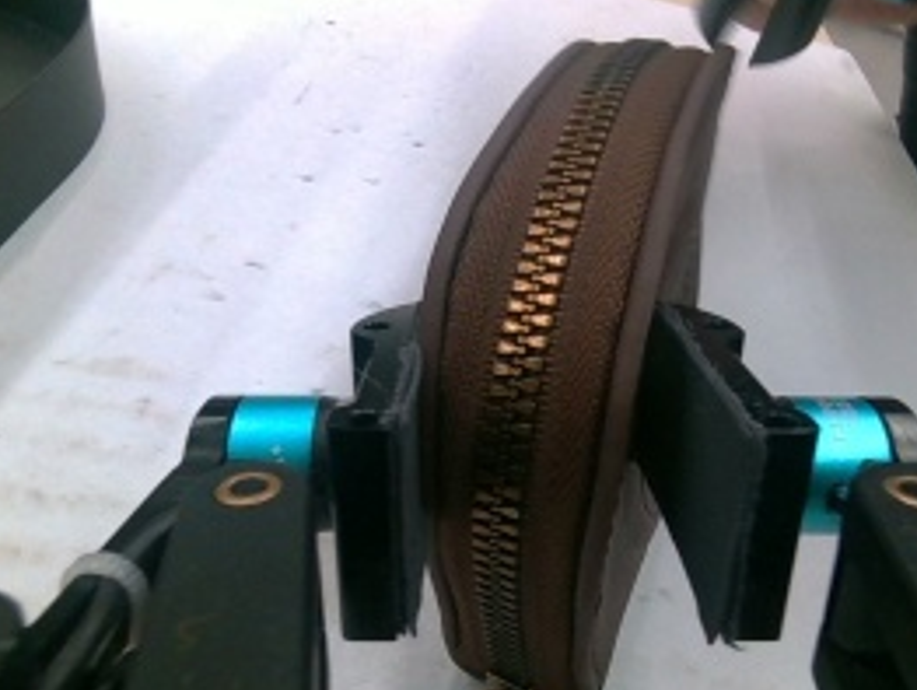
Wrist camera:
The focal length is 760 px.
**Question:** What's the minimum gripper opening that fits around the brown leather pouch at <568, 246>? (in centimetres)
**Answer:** The brown leather pouch at <568, 246>: about 2.6 cm.

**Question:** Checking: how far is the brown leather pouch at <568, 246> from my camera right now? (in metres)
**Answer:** Roughly 0.090 m from the viewpoint.

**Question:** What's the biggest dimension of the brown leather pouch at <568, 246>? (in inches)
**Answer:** Probably 3.9 in.

